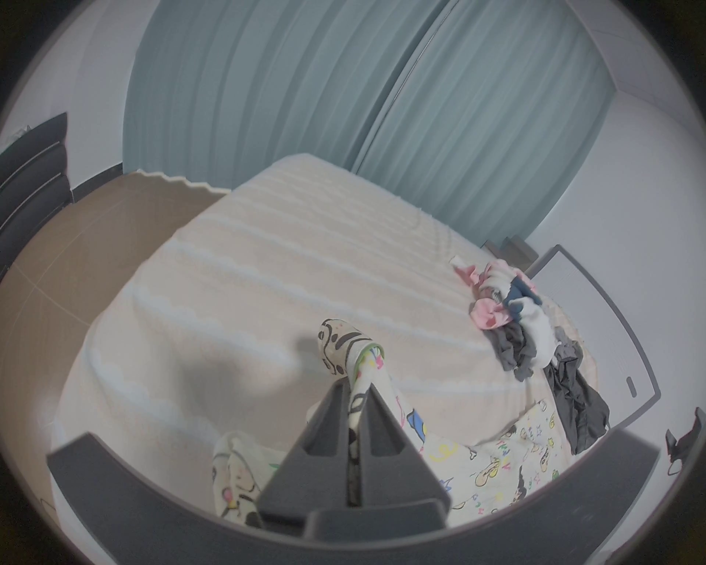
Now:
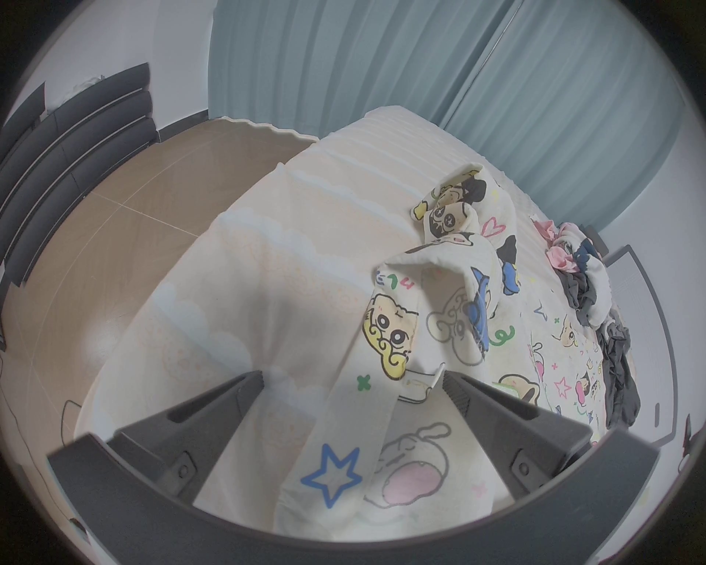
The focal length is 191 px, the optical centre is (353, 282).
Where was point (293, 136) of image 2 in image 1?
[205, 189]
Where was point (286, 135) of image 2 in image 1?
[199, 189]
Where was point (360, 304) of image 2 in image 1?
moved
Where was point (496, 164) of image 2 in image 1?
[413, 199]
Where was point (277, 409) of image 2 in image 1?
moved
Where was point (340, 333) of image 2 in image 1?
moved
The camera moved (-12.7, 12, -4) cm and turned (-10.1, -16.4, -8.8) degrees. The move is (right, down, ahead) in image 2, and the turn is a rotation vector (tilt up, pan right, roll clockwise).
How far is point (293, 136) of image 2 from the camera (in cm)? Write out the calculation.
Same point in image 1: (205, 189)
Lens distortion: too large to triangulate
Depth ≈ 111.2 cm
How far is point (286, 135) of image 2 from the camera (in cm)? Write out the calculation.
Same point in image 1: (199, 189)
Lens distortion: too large to triangulate
Depth ≈ 108.9 cm
